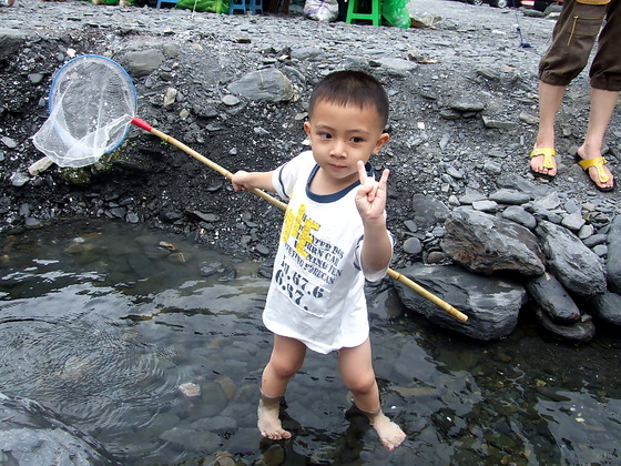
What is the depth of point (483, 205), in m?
4.137
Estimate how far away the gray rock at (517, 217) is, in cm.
399.2
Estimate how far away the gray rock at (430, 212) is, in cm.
430.9
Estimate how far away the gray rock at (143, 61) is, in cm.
514.5
